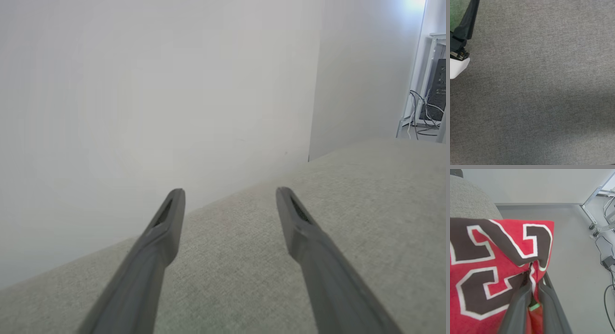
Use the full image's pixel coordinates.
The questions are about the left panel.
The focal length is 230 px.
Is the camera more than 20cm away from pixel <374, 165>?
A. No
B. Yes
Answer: B
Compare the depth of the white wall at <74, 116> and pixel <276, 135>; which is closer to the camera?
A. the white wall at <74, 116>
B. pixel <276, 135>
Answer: A
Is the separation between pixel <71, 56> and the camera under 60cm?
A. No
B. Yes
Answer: B
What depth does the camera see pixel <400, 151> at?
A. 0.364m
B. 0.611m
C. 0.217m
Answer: A
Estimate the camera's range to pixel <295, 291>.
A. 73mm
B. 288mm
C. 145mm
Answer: C
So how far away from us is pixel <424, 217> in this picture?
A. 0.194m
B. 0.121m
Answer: A
